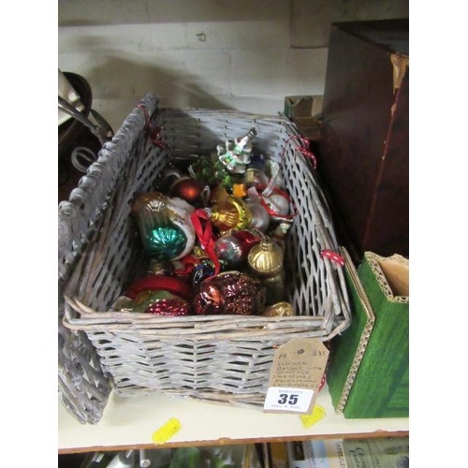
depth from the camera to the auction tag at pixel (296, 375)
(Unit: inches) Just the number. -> 27.2
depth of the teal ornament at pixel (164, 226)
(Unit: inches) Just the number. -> 32.9
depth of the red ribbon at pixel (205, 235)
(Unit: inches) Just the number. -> 32.9
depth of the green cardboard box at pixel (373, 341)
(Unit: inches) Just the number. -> 26.1
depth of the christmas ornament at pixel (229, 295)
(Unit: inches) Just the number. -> 28.6
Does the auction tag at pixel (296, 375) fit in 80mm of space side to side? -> Yes.
